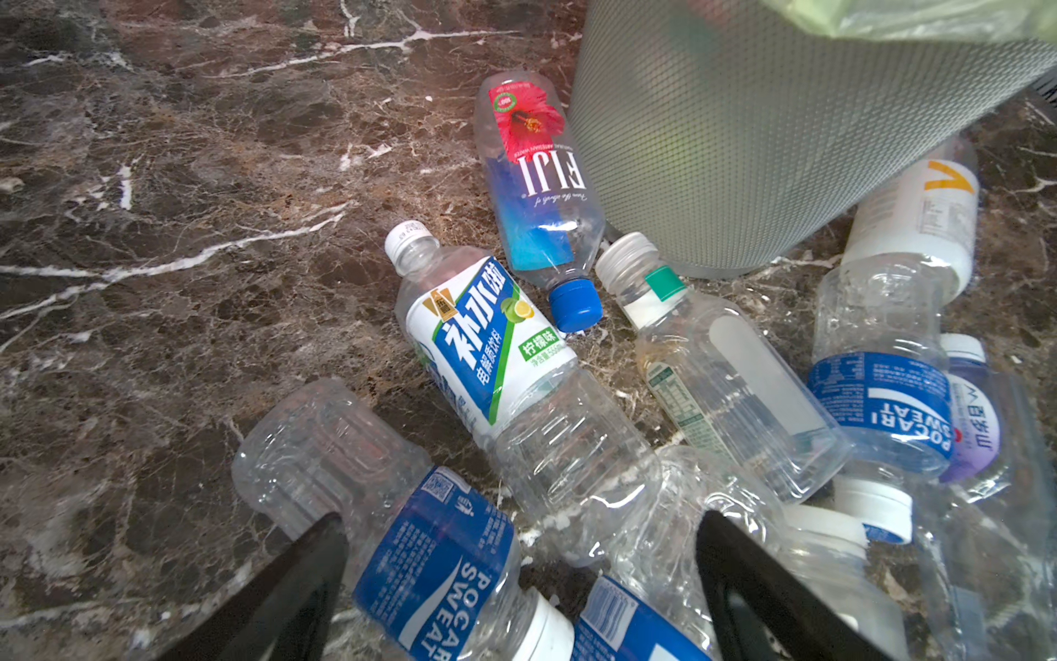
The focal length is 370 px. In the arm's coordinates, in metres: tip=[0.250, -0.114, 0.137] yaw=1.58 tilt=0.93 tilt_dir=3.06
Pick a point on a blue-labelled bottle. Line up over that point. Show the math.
Blue-labelled bottle: pixel (441, 550)
Going straight down, the gripper lands at: (492, 526)
Gap right in the image ≈ -0.021 m
Gap up in the image ≈ -0.007 m
Image right, in the arm's axes = (cos(yaw), sin(yaw)) = (cos(1.58), sin(1.58)) = (-0.009, 1.000)
Image up, in the arm's axes = (-sin(yaw), cos(yaw)) = (-1.000, -0.009)
Move = gap right * image right + gap up * image up = -0.021 * (-0.009, 1.000) + (-0.007) * (-1.000, -0.009) = (0.007, -0.021) m
Target = tip + move = (0.250, -0.114) + (0.007, -0.021) = (0.257, -0.135) m
Distance to move = sqrt(0.007^2 + (-0.021)^2) = 0.022 m
Lined up already (within 0.02 m)? 0.022 >= 0.02, so no
